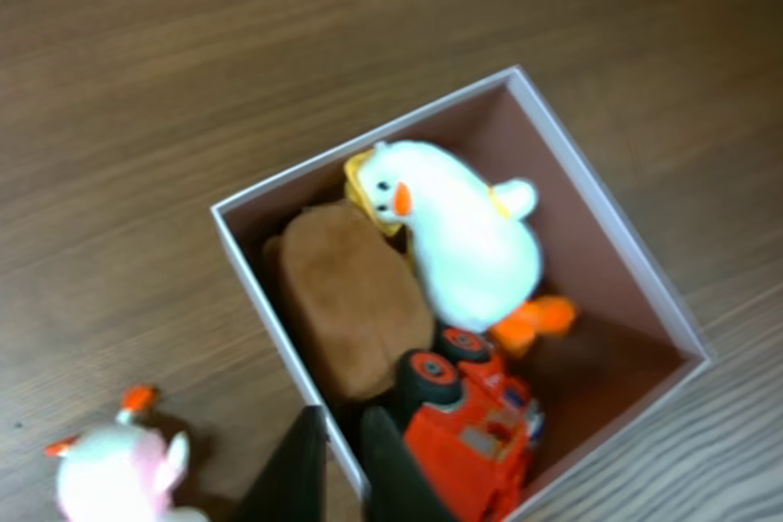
Q: Which way should you move, and how far in each direction, so you point directly at the white toy @ (119, 476)?
A: 4 in to the left, then 5 in down.
